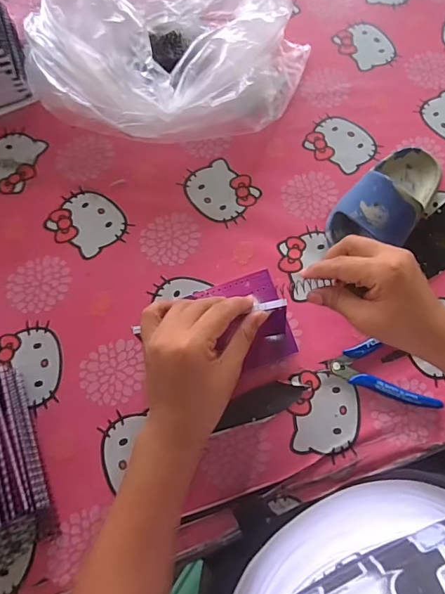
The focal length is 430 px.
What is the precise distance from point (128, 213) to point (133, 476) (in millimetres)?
287

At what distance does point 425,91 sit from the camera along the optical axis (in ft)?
1.676

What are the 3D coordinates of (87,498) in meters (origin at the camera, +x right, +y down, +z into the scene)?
(-0.120, 0.181, 0.443)

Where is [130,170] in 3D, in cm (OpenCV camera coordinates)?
(-10.8, -15.7, 52.0)

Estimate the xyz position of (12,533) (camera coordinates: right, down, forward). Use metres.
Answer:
(-0.155, 0.175, 0.374)

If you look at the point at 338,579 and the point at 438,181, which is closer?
the point at 338,579

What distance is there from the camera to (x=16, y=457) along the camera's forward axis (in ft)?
1.353

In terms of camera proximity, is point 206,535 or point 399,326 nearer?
point 399,326

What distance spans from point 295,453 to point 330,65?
482mm

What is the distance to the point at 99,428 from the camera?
1.487 feet

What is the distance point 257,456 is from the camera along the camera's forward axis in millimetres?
431

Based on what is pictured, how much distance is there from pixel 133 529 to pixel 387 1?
0.701 m

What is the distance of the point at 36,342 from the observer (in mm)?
482

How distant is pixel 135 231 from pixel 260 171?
0.163 m

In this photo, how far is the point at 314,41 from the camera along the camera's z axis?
1.782ft

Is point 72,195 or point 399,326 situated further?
point 72,195

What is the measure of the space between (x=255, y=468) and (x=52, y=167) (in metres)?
0.412

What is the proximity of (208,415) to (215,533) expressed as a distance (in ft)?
0.498

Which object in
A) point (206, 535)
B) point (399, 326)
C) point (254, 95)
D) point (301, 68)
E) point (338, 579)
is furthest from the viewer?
point (301, 68)

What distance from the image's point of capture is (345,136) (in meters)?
0.505

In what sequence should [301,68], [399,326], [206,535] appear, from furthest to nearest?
[301,68], [206,535], [399,326]

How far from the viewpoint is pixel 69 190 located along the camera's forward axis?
20.54 inches

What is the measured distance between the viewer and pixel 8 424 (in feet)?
1.373
